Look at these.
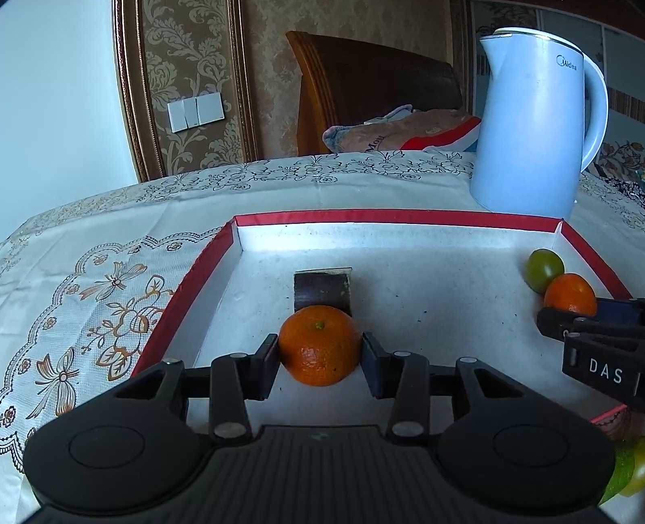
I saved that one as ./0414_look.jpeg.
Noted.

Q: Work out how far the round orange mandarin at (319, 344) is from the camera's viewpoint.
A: 129 mm
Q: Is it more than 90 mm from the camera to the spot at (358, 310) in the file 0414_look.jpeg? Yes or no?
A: Yes
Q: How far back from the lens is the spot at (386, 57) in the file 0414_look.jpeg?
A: 1261 mm
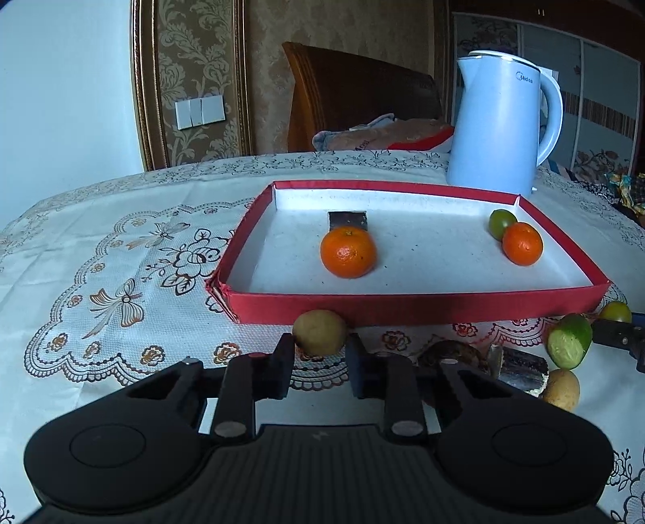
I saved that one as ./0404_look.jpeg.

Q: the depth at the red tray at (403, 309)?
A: 178 mm
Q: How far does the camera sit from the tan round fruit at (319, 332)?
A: 153 mm
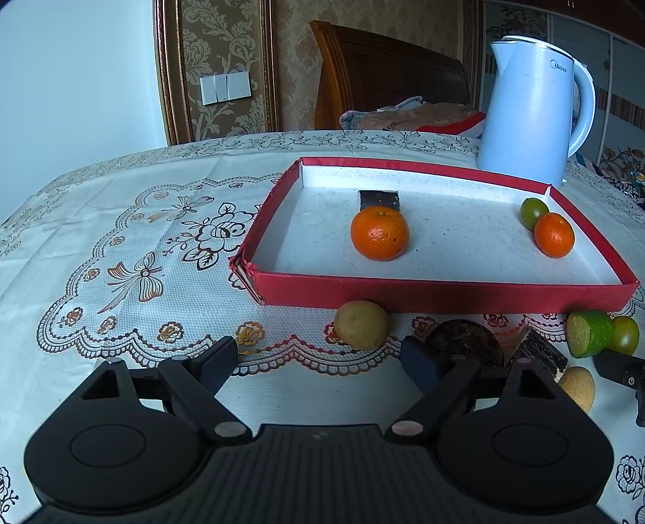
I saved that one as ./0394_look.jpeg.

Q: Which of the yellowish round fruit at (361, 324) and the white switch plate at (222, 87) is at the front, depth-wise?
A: The yellowish round fruit
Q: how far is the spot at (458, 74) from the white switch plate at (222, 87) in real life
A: 2086 mm
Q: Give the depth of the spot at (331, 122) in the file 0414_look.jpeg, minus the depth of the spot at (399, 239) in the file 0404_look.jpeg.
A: 756 mm
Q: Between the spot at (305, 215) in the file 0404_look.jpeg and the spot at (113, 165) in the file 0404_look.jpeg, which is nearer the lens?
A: The spot at (305, 215) in the file 0404_look.jpeg
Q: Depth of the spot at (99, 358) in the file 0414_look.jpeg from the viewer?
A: 164 mm
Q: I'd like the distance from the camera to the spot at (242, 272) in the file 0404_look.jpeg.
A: 221 mm
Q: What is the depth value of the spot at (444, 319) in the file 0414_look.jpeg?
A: 185 mm
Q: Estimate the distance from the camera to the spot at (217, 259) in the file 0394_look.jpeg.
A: 230 mm
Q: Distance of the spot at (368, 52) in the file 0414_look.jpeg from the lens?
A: 1162 mm
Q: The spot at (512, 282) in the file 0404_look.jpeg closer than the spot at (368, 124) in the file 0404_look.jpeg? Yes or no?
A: Yes
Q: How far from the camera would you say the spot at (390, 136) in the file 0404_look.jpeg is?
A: 1179 mm
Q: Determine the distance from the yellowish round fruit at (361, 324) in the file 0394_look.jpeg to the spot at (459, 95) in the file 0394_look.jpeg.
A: 2498 mm
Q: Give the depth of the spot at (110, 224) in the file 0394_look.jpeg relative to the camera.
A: 283 mm
